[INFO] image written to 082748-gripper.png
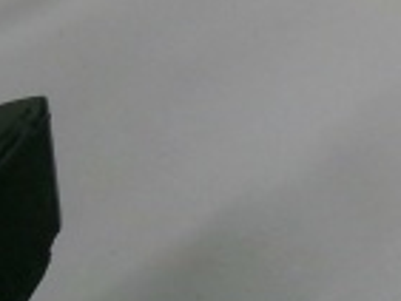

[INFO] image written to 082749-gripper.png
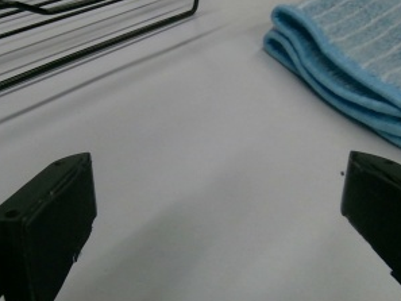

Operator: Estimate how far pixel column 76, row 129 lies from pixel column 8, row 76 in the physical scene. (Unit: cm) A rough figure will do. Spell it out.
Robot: Seven centimetres.
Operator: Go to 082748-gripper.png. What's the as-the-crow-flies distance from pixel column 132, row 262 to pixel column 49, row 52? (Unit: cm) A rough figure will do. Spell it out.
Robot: Seven centimetres.
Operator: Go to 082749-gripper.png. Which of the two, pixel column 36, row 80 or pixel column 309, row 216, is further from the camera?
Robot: Pixel column 36, row 80.
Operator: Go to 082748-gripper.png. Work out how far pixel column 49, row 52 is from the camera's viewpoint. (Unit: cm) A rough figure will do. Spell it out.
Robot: Seventeen centimetres.
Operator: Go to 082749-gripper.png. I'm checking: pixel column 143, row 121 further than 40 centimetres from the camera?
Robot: No.
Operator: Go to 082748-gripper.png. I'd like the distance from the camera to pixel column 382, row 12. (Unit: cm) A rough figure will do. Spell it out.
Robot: Eighteen centimetres.
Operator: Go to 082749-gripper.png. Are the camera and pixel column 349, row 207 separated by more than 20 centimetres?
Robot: No.
